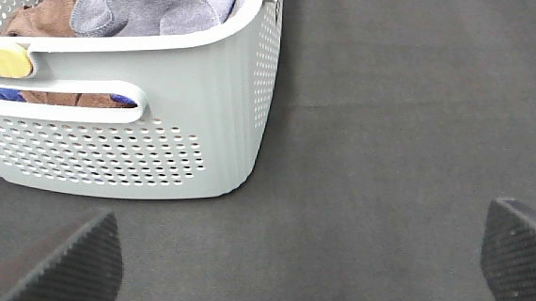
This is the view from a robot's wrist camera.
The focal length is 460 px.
The brown cloth seen at (42, 8) is the target. How far do I shift sideways and vertically to align (centimeters)? Digits only. Count right and up as positive. [-24.3, 0.7]
How far should the end effector advance along its axis to be level with the brown cloth seen at (42, 8) (centimeters)? Digits only. 36.3
